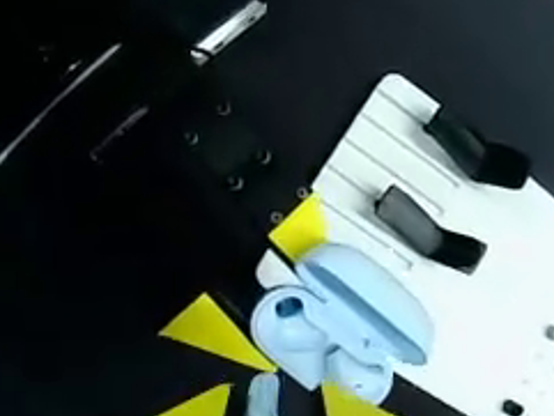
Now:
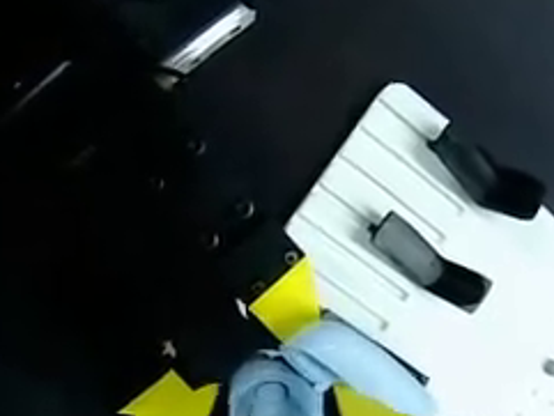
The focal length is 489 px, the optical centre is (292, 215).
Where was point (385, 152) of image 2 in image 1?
[384, 136]
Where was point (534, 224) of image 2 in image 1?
[523, 193]
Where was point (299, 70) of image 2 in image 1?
[304, 65]
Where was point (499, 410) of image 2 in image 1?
[505, 374]
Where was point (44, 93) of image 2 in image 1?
[98, 67]
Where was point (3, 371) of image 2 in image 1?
[38, 348]
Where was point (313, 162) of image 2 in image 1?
[320, 146]
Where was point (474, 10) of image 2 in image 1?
[460, 6]
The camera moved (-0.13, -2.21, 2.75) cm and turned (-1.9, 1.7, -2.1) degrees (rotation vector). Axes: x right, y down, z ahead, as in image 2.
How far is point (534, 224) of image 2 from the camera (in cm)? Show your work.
Match in image 1: (523, 193)
Lens distortion: too large to triangulate
Estimated depth ~ 27.4 cm
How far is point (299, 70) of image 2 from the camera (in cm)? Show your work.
Match in image 1: (304, 65)
Lens distortion: too large to triangulate
Estimated depth ~ 26.0 cm
